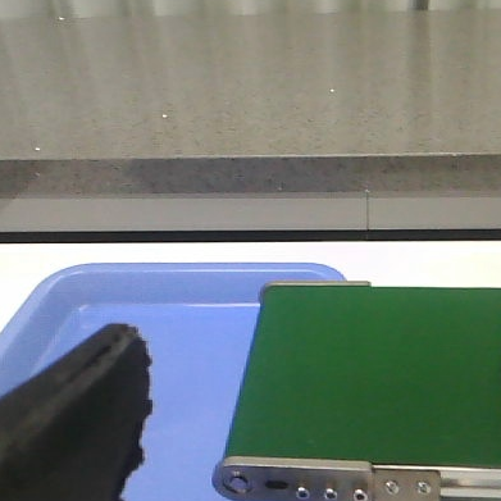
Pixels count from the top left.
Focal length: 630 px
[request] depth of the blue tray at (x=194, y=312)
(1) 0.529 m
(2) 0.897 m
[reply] 1
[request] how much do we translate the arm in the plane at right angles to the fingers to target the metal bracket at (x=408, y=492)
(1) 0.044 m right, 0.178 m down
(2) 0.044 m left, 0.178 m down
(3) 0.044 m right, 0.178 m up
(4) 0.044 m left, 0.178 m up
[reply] 1
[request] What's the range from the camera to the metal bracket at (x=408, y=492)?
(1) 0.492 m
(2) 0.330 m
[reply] 2
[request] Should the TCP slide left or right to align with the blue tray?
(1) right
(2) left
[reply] 2
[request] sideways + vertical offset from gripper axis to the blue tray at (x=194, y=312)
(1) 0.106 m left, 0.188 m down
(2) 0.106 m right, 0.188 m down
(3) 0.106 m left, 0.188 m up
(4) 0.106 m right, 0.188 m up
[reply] 1
